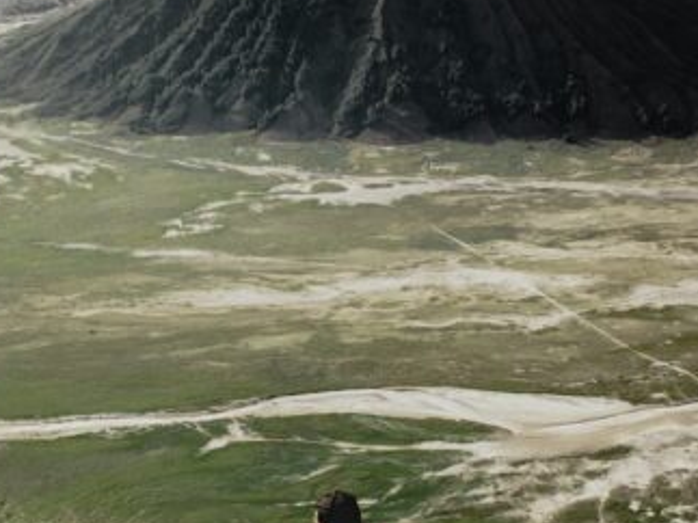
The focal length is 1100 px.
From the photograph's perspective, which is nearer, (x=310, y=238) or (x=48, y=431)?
(x=48, y=431)

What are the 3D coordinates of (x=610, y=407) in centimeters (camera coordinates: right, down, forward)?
(1203, 673, 5138)

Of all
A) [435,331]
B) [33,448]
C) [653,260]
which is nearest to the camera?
[33,448]

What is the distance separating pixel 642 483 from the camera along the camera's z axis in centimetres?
4491

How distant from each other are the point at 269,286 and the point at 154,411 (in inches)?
706

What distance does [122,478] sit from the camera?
45.0 meters

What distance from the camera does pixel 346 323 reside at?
202 feet

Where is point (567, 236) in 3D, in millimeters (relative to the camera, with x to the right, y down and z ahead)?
(14972, -1717, 76330)

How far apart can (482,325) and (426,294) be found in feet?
18.4

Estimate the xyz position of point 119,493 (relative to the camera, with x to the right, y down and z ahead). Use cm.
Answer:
(-917, 927, 4382)

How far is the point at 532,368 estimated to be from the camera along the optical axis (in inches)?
2178

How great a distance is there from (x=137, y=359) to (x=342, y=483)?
16.1 meters

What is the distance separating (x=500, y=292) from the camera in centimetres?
6576

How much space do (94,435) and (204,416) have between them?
5155 millimetres

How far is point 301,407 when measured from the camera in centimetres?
5191

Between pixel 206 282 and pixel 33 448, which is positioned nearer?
pixel 33 448

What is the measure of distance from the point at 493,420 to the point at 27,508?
824 inches

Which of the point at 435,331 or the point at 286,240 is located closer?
the point at 435,331

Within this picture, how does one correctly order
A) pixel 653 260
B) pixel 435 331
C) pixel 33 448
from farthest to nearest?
pixel 653 260
pixel 435 331
pixel 33 448

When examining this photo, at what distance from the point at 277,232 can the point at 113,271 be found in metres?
12.8

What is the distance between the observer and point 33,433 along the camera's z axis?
48534 millimetres

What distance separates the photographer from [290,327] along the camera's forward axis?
61.0m

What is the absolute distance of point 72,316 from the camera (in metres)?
62.5
